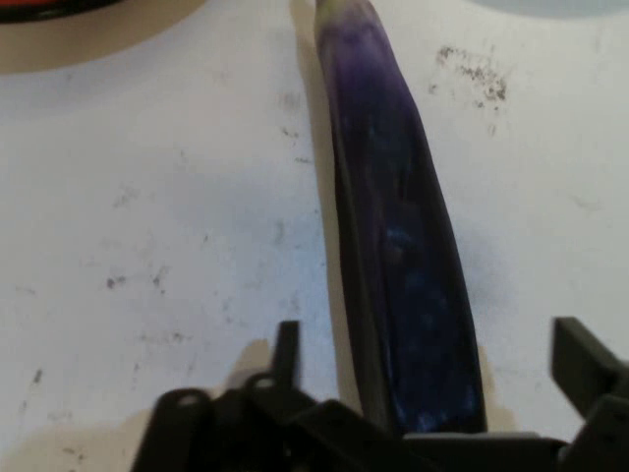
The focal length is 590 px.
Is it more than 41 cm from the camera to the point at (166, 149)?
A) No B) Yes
A
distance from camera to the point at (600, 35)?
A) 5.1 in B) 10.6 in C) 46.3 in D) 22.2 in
B
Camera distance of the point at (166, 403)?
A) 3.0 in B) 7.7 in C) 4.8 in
C
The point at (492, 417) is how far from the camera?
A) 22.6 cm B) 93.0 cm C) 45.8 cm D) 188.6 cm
A
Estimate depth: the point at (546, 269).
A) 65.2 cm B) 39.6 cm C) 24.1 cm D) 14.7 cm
C
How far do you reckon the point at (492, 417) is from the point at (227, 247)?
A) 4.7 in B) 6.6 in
A
